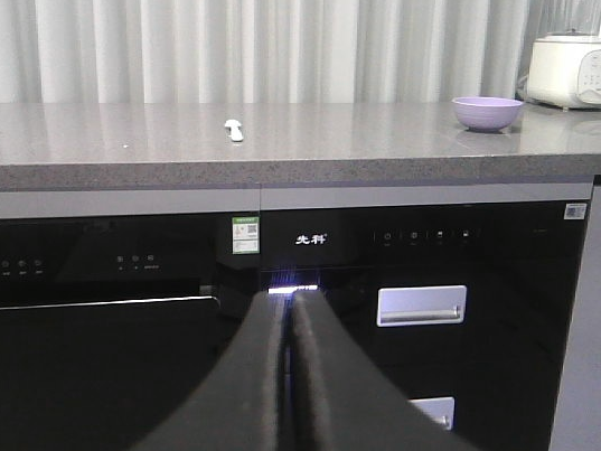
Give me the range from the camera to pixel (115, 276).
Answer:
89.9cm
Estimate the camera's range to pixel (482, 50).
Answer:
148.6cm
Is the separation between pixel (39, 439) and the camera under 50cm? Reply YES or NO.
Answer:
NO
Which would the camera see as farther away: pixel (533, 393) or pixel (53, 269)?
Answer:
pixel (533, 393)
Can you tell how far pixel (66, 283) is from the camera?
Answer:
88.9cm
